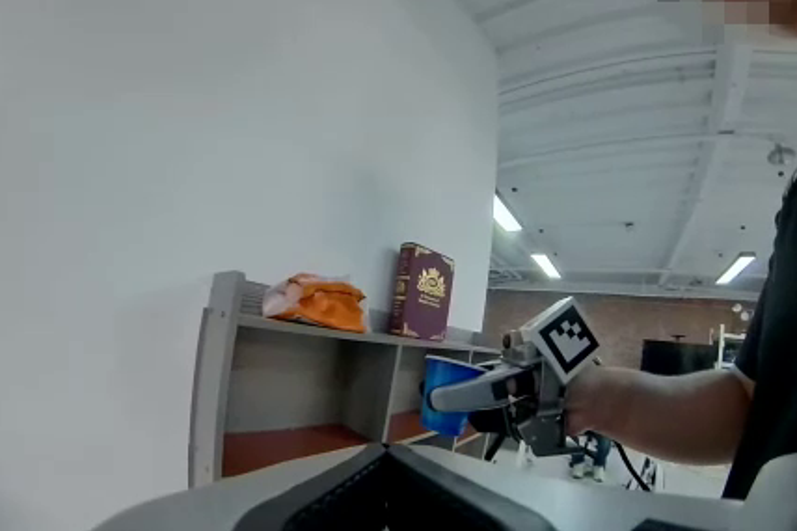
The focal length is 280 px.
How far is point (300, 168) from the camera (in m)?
0.503
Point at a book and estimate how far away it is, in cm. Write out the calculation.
Pixel: (425, 272)
Edge pixels: (416, 338), (429, 247)
Span in pixels = sqrt((429 - 416)^2 + (338 - 247)^2) = 92 px
Real span: about 22.5 cm
Depth = focal length * real span / span in pixels = 280 * 22.5 / 92 = 68.5 cm
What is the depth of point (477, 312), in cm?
106.1
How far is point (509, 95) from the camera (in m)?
1.543
